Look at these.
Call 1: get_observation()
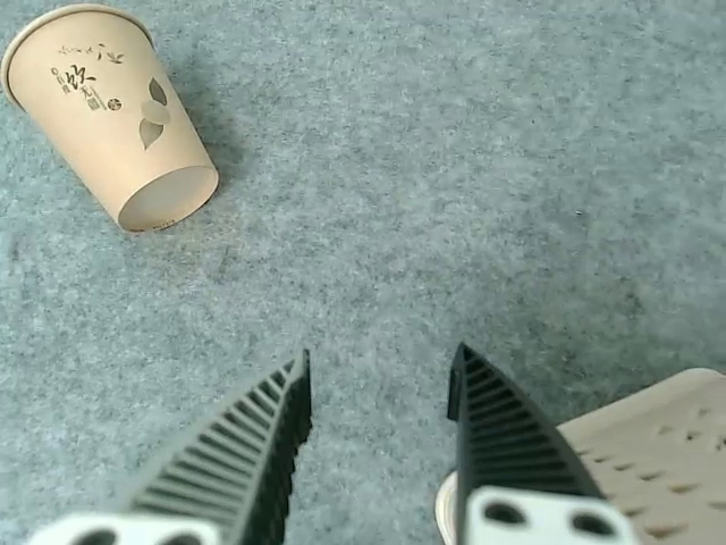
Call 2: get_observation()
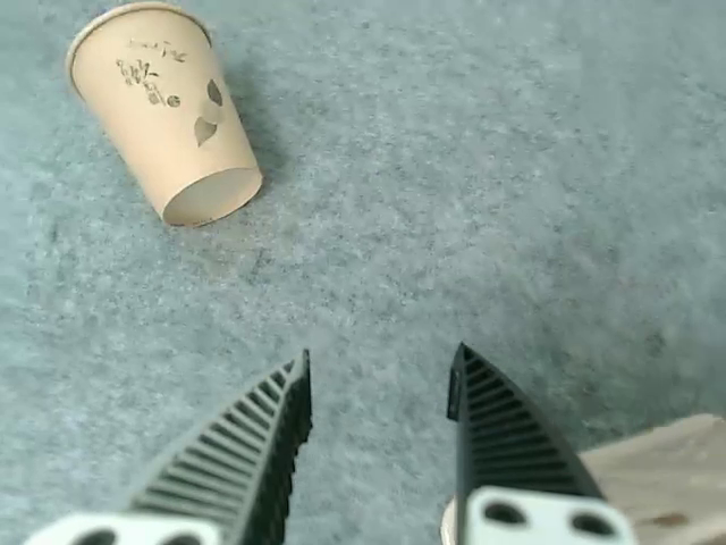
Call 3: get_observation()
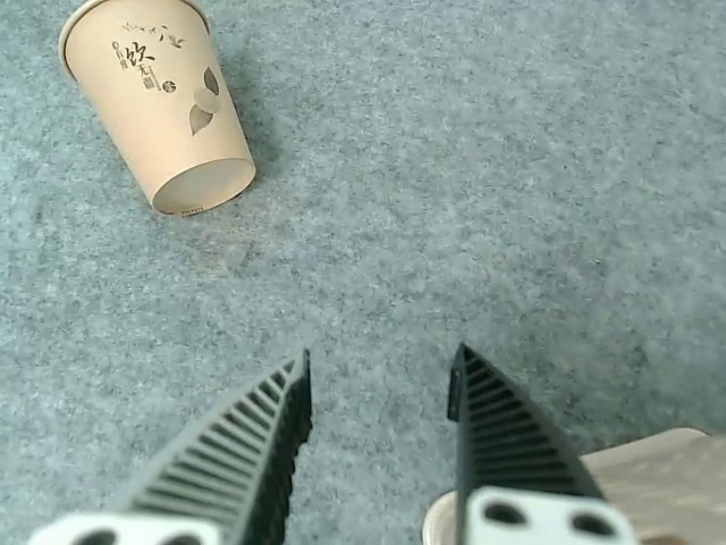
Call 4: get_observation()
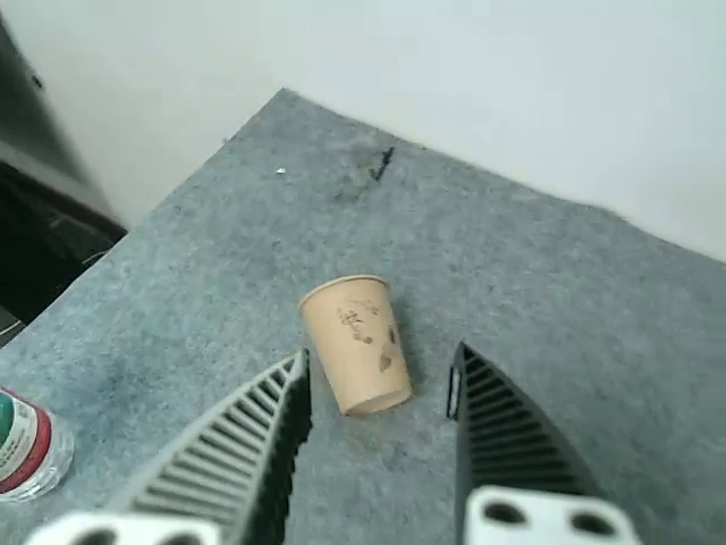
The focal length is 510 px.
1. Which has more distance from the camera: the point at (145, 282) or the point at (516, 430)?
the point at (145, 282)
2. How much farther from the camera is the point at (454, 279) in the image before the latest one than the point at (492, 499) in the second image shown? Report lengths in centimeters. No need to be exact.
19 cm
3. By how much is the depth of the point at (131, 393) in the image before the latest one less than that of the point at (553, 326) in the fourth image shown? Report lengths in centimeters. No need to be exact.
14 cm
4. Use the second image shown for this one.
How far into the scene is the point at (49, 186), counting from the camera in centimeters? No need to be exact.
26 cm
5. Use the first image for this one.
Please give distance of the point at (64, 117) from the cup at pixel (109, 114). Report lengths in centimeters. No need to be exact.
2 cm
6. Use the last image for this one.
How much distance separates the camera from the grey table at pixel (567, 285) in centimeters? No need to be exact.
39 cm
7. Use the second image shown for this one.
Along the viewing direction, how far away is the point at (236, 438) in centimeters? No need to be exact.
9 cm
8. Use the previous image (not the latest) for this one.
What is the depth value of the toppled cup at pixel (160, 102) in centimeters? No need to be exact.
24 cm
